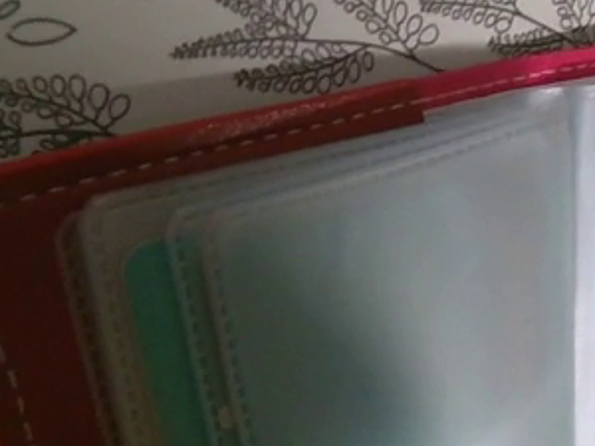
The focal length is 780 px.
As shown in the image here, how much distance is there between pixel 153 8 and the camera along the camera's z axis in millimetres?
87

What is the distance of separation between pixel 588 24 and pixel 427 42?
0.103ft

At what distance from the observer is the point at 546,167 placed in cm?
10.3

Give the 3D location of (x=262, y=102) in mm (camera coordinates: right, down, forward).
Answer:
(-4, -14, 95)

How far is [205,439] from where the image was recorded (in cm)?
9.0

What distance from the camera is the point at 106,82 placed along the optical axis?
3.41 inches

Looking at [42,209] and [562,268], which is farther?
[562,268]

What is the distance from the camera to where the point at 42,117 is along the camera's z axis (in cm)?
8.5

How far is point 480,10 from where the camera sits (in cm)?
10.7

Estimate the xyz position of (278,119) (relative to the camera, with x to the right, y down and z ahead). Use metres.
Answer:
(-0.002, -0.012, 0.095)

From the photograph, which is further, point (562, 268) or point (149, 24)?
point (562, 268)

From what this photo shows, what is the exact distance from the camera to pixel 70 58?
8.5 cm

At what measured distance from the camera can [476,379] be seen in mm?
102

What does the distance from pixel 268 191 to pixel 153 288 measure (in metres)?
0.02

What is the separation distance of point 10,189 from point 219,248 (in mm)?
21

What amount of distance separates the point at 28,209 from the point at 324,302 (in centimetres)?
3.2

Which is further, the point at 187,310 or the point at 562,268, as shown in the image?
the point at 562,268

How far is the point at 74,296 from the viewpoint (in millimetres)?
85

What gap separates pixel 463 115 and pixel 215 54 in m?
0.03

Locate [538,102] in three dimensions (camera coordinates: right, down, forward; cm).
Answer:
(3.3, -1.7, 10.3)

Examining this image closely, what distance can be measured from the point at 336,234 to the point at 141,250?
0.02 metres
